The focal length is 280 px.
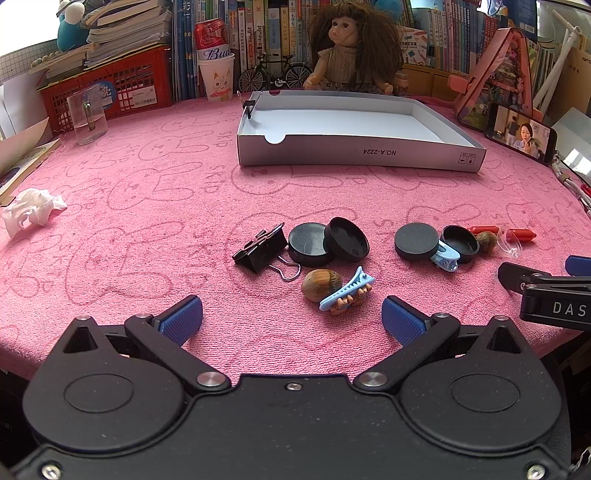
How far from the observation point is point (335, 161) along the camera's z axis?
28.2 centimetres

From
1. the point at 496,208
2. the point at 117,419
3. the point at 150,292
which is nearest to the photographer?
the point at 117,419

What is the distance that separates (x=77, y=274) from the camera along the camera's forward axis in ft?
0.547

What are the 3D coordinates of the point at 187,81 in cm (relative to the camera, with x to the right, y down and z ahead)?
(-24.5, -34.6, 52.9)

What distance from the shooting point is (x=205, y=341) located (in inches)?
5.49

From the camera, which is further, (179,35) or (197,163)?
(179,35)

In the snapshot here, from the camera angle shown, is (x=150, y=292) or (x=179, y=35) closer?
(x=150, y=292)

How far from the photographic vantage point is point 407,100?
44.5 cm

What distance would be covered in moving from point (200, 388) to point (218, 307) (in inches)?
4.11

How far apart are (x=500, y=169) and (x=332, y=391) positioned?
1.358 ft

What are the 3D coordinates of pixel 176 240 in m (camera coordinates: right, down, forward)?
(-0.090, 0.006, 0.198)

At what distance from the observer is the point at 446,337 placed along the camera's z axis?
2.98 inches

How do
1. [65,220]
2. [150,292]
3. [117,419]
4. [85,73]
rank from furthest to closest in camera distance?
[85,73] > [65,220] > [150,292] > [117,419]

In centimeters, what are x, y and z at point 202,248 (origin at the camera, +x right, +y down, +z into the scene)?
(-6.6, 1.1, 19.3)

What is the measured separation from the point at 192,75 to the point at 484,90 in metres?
0.623

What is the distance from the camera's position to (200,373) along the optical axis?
61mm

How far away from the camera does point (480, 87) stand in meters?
0.393

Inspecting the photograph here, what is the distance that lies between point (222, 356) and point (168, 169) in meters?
0.231

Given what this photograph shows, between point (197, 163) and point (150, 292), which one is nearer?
point (150, 292)

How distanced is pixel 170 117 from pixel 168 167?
236mm

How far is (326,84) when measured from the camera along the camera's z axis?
0.513m

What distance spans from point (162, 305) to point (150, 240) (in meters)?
0.065

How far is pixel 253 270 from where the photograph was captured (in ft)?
0.570
